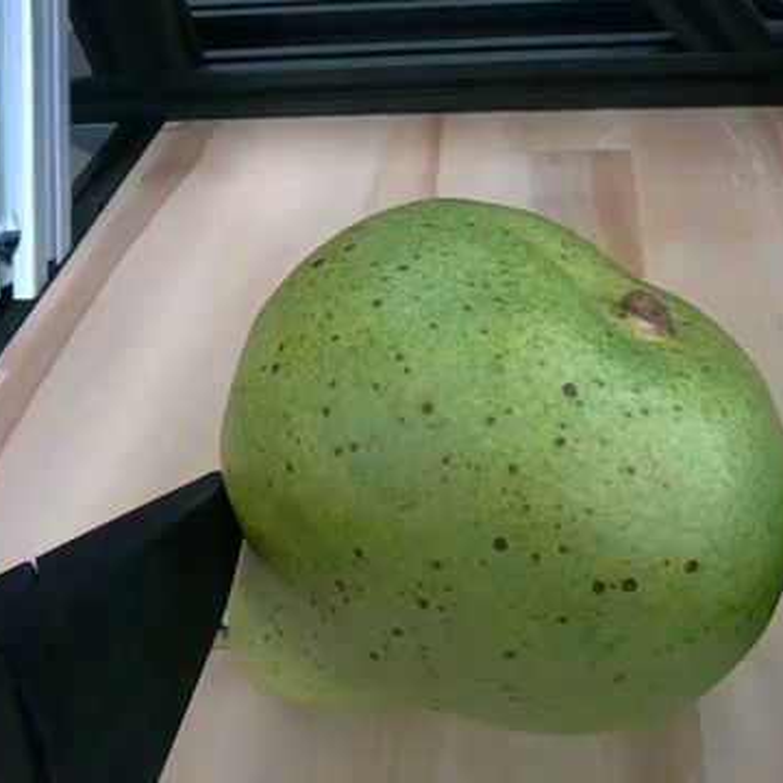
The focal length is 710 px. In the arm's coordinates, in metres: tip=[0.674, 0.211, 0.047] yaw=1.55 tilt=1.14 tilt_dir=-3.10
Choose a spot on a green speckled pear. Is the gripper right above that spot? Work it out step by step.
Green speckled pear: pixel (510, 455)
Where the gripper would land: (520, 505)
Error right in the picture ≈ 0.000 m
Error up in the picture ≈ -0.013 m, ignoring height (the point only appears above the landing spot because of the viewpoint)
Picture right, in the arm's axes = (cos(yaw), sin(yaw)) = (cos(1.55), sin(1.55)) = (0.021, 1.000)
Picture up, in the arm's axes = (-sin(yaw), cos(yaw)) = (-1.000, 0.021)
Move = error right × picture right + error up × picture up = 0.000 × (0.021, 1.000) + (-0.013) × (-1.000, 0.021) = (0.013, 0.000) m
Goal = tip + move = (0.674, 0.211) + (0.013, 0.000) = (0.687, 0.211) m
Distance to move = √(0.013² + 0.000²) = 0.013 m
Lined up (within 0.02 m)? 0.013 < 0.02, so yes
